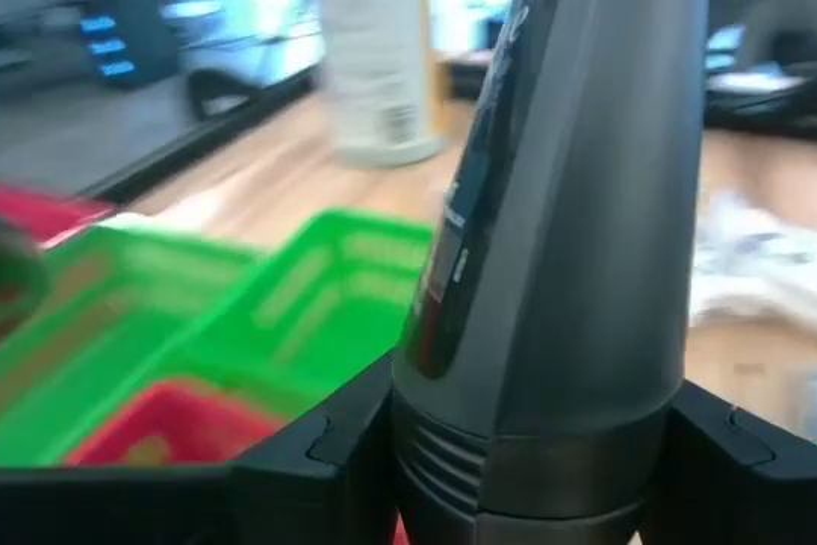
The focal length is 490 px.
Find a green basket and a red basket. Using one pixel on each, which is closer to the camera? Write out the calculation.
Green basket: pixel (142, 279), depth ~ 28.1 cm
Red basket: pixel (183, 424), depth ~ 18.7 cm
Compare the depths: 18.7 < 28.1
Closer to the camera: red basket
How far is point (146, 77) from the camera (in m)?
3.03
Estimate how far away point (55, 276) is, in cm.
24.9
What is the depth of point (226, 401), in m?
0.18
